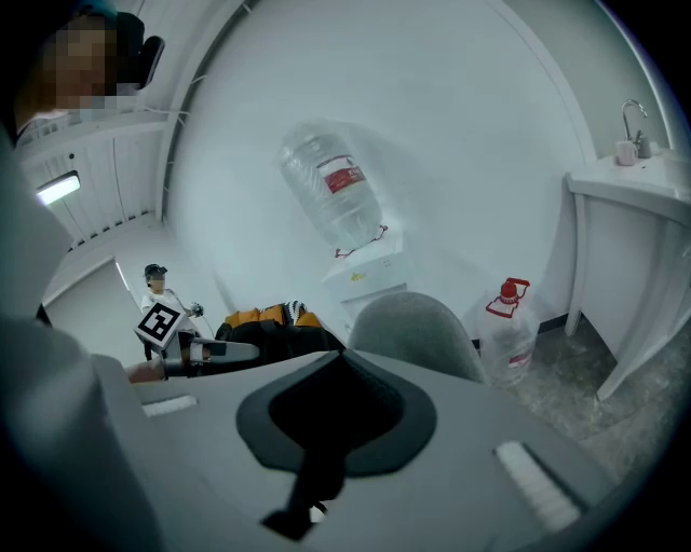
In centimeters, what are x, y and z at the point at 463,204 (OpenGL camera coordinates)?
(44.6, 25.2, -50.7)

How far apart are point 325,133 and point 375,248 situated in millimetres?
409

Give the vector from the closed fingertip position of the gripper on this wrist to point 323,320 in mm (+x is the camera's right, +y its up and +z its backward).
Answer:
(-141, -297, -1023)

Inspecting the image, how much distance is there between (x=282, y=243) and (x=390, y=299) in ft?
2.589

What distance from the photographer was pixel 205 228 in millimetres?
1288

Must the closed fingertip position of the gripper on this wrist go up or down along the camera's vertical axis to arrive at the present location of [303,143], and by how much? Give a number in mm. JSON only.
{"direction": "up", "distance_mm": 446}

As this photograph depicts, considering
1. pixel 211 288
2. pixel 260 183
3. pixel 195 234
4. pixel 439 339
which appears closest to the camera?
pixel 439 339

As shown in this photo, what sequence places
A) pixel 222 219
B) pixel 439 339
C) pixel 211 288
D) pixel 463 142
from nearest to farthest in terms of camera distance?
1. pixel 439 339
2. pixel 463 142
3. pixel 222 219
4. pixel 211 288

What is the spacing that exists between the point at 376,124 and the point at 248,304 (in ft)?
5.692

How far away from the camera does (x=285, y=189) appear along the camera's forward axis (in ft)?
2.541

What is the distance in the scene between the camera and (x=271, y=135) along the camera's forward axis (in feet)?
2.155

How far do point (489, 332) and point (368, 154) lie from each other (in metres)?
0.896

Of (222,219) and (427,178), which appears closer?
(427,178)

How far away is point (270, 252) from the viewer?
3.381 feet

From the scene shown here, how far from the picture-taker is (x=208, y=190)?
1.036 meters

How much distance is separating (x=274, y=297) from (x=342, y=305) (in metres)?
0.849

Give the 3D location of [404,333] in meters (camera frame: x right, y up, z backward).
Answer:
(0.136, -0.141, -0.344)

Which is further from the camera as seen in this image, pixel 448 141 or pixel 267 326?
pixel 448 141

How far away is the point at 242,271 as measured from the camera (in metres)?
1.283

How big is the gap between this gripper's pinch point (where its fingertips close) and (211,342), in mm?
210

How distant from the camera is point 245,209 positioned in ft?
3.136

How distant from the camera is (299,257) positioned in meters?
0.942

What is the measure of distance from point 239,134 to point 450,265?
136.2 centimetres

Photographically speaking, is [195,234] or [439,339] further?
[195,234]

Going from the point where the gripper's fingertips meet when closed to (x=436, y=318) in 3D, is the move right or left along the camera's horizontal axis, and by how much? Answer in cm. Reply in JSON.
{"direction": "right", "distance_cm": 18.5}

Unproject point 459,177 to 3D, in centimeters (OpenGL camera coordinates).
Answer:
(41.5, 34.1, -47.0)

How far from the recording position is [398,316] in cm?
35.2
